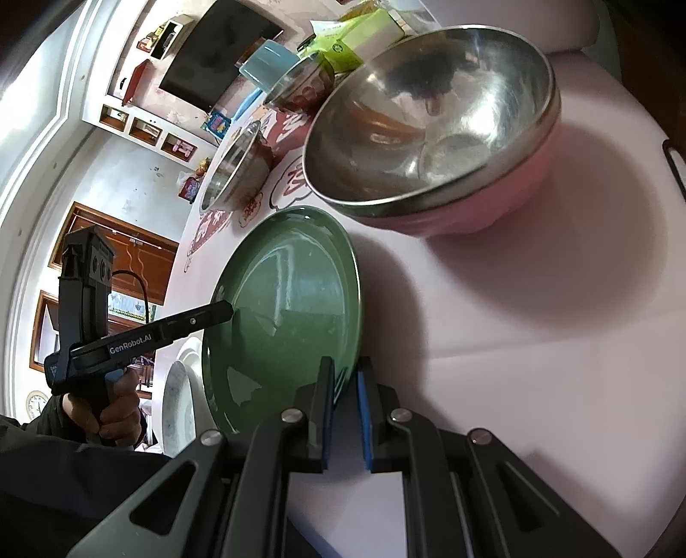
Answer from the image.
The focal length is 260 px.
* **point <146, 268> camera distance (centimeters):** 280.6
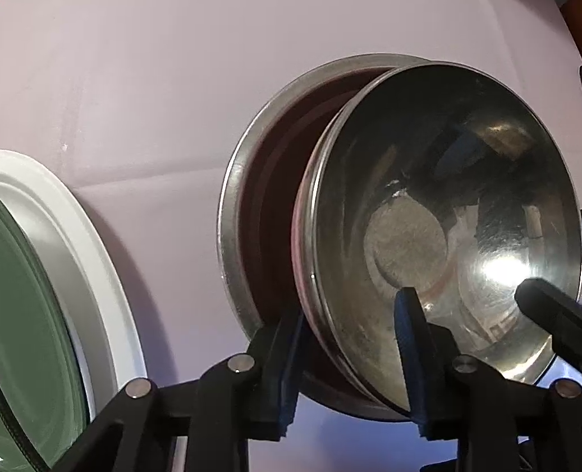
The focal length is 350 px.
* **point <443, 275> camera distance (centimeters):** 14.5
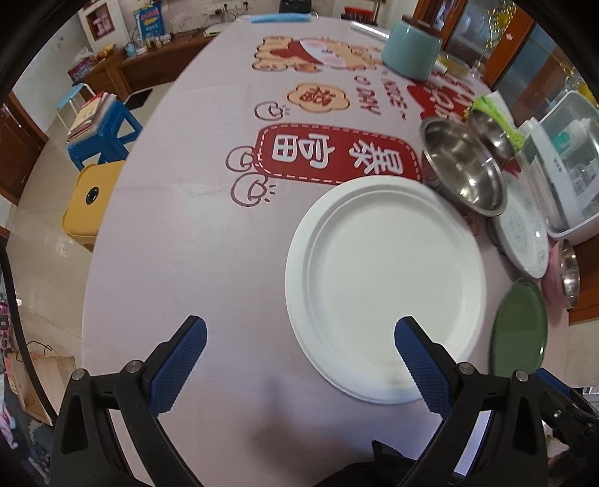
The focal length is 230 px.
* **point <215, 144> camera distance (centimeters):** 24.6
